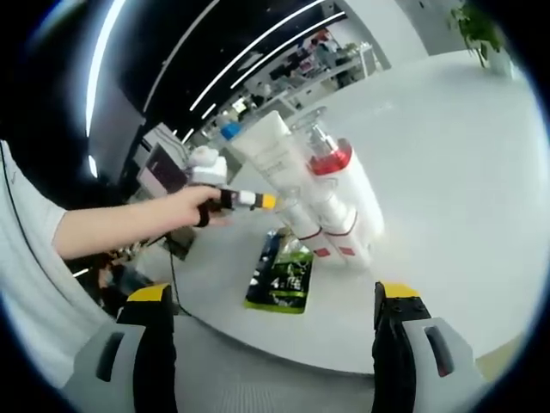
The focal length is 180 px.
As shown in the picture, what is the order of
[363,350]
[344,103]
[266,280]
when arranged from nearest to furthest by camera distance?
[363,350], [266,280], [344,103]

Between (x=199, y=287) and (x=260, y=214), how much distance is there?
0.800 ft

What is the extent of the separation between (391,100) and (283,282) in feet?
1.939

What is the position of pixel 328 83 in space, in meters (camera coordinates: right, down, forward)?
(0.873, -1.923, 2.254)

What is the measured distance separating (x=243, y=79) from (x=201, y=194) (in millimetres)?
4782

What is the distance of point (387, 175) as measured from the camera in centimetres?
25.5

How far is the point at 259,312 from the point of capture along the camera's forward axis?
0.791 feet

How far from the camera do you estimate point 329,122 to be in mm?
591

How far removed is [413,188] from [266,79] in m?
4.786

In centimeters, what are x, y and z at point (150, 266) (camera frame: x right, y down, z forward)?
(-125.4, 61.2, 150.6)

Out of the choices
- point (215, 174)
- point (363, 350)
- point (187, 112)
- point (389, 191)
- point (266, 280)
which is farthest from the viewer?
point (187, 112)

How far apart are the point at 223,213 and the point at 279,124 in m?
0.254

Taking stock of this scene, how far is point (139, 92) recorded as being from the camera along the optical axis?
85.29 inches

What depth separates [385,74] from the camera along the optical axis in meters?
0.615

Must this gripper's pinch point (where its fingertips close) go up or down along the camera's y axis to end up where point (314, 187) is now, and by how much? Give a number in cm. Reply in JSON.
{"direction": "up", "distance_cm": 7.2}

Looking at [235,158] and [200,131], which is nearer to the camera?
[235,158]

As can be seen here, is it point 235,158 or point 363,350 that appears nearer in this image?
point 363,350

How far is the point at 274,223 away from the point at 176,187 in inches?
22.40

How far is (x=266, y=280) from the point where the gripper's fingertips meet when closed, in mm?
162

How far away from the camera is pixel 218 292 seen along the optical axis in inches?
13.24

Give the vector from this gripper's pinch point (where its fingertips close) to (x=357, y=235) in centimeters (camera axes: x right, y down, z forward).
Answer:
(6.4, -3.0, 2.1)

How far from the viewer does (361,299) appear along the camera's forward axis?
164 millimetres

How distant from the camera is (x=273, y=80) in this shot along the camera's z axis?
3788mm

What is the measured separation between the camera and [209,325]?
0.283 metres

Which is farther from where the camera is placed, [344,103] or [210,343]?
[344,103]

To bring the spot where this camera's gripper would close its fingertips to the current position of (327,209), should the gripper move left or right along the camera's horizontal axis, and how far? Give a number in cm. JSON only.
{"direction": "right", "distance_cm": 3.2}

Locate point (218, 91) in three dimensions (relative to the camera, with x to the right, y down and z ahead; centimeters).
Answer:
(-139.3, -299.5, 390.3)
